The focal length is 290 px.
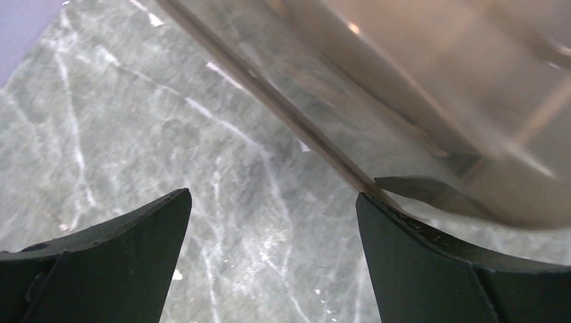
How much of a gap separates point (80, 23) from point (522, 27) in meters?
0.413

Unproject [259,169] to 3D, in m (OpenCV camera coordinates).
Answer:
(-0.024, 0.006, 0.275)

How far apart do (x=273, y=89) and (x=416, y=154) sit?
143 millimetres

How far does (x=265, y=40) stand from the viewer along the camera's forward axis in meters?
0.270

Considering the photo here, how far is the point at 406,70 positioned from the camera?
256mm

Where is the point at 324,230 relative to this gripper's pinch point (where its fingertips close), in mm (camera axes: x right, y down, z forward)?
(42, 45, 119)

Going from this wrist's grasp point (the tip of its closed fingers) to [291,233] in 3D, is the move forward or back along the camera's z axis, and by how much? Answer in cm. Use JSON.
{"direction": "forward", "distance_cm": 12.2}

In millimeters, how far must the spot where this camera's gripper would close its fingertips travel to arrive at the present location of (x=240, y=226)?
138

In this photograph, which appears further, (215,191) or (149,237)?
(215,191)

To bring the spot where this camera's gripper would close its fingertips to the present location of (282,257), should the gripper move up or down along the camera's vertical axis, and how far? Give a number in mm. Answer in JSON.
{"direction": "down", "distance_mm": 70}

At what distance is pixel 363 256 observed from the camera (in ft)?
0.869

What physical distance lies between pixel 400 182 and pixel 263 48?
176 mm

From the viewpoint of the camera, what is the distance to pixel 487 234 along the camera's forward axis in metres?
0.255

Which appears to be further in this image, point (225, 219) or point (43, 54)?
point (43, 54)

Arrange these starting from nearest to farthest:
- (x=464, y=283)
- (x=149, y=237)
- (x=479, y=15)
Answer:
(x=464, y=283) < (x=149, y=237) < (x=479, y=15)

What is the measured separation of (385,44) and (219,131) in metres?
0.171

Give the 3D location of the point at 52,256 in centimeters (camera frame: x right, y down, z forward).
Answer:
(-5.2, 2.1, 6.4)

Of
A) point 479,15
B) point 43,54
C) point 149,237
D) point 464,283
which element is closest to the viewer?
point 464,283

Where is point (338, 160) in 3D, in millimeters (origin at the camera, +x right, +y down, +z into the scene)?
(50, -3, 271)

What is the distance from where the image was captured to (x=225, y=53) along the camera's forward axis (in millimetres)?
282

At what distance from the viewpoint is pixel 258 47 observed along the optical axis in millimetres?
273

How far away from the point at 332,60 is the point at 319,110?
4.7cm

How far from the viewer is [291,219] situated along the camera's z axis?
272 mm

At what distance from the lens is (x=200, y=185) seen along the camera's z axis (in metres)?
0.280

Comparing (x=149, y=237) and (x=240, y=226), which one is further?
(x=240, y=226)

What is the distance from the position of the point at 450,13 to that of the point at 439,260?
0.828 feet

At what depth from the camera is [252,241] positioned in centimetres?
27.4
